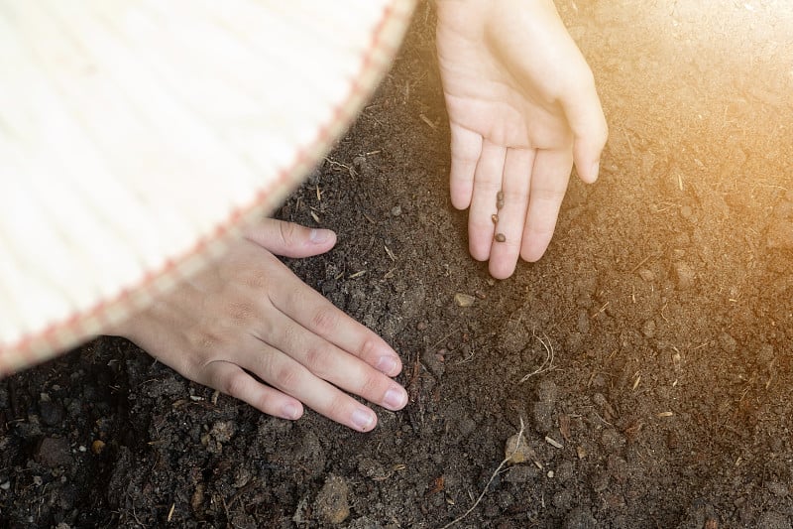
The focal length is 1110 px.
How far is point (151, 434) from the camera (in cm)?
62.8
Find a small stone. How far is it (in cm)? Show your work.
Position in the image: (333, 501)
Opposite edges: (330, 523), (336, 475)
Size in the image = √((336 − 330)² + (523 − 475)²) = 48 px
Physical size ≈ 2.7 cm
Distance from the camera = focal length × physical size / size in the image = 1110 × 2.7 / 48 = 62.4 cm
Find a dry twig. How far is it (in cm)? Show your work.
Position in the image: (489, 481)
Opposite edges: (447, 528), (522, 418)
Size in the image = √((522 − 447)² + (528 − 418)²) = 133 px
Physical size ≈ 7.6 cm
Distance from the camera = focal length × physical size / size in the image = 1110 × 7.6 / 133 = 63.4 cm
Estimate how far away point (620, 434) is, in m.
0.631
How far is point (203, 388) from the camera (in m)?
0.644
